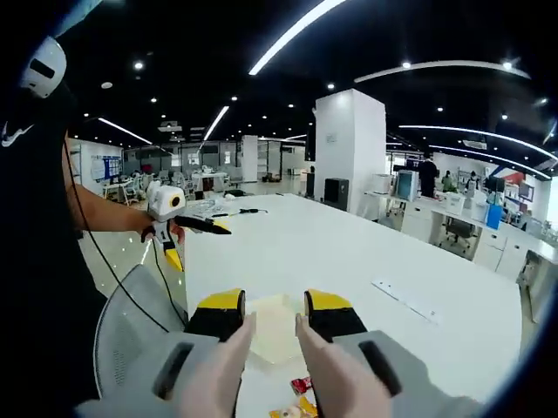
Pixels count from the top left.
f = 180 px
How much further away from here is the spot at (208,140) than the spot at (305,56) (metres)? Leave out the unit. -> 3.86
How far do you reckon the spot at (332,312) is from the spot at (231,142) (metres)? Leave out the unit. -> 6.77
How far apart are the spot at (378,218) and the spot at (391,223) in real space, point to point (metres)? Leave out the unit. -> 0.77
